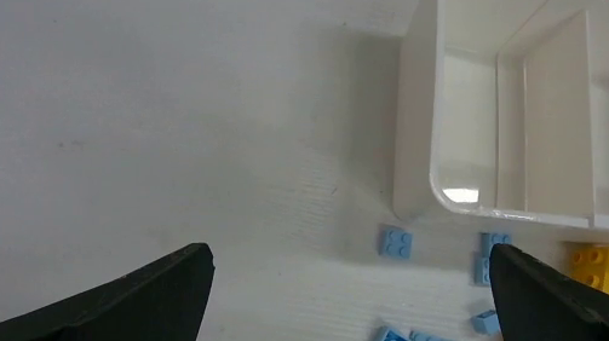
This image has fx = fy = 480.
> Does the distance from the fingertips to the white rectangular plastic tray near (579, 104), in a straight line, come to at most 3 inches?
No
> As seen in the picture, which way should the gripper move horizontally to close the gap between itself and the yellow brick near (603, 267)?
Right
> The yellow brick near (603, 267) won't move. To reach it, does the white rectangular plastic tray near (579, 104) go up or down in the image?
Down
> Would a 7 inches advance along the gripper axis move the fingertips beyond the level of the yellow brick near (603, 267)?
Yes
